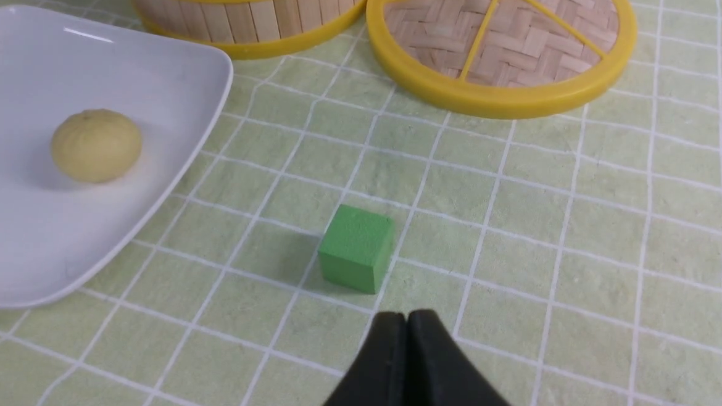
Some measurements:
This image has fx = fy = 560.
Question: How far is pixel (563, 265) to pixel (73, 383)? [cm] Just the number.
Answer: 29.2

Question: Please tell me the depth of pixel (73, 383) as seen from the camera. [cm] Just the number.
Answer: 31.4

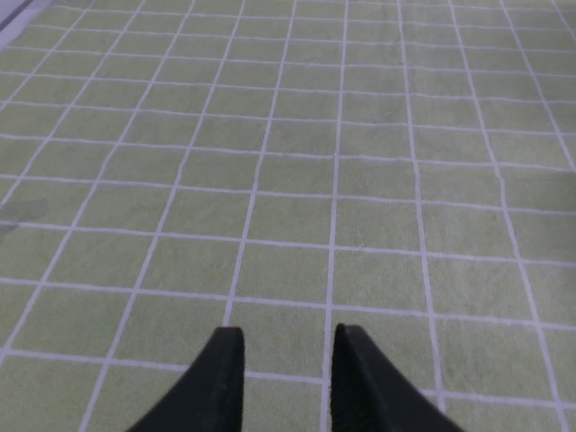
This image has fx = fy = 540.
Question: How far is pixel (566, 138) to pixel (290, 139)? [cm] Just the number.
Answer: 18.7

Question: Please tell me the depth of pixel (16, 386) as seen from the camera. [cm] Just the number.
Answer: 24.0

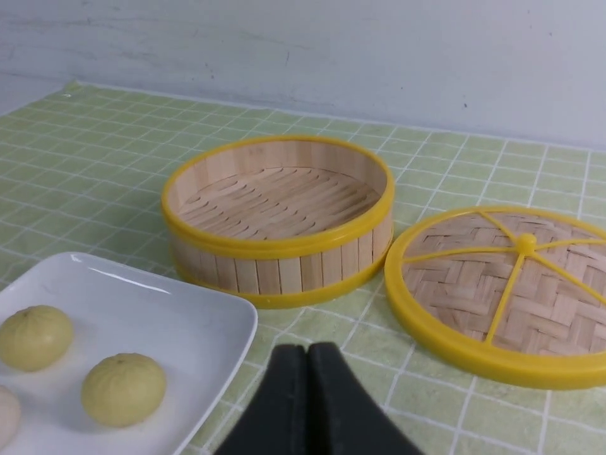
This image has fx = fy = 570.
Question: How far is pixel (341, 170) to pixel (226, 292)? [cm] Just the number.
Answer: 22.0

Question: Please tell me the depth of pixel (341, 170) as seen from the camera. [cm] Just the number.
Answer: 64.7

